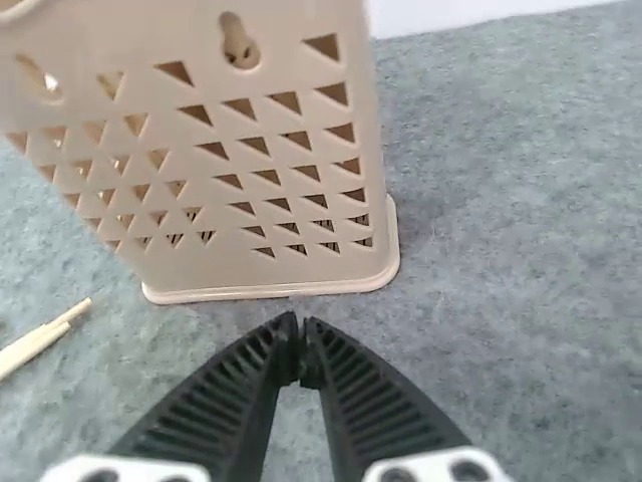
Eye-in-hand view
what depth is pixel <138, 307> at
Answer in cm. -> About 24.6 cm
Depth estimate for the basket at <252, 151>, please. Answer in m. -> About 0.164 m
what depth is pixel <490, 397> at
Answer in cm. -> About 18.4 cm
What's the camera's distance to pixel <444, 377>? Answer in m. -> About 0.192 m
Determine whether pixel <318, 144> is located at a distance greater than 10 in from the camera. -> No
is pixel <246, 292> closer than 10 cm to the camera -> No
